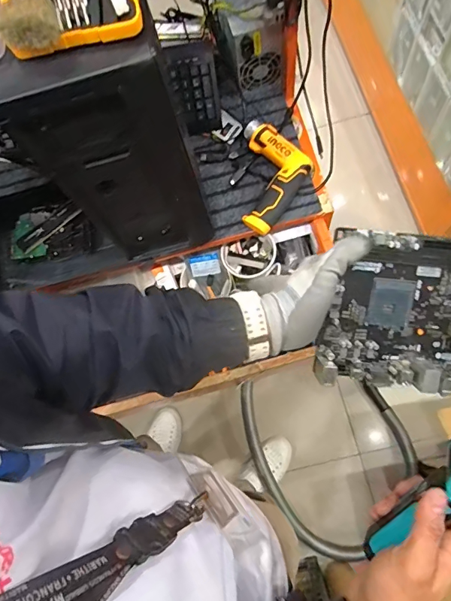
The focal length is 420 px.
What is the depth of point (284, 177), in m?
0.755
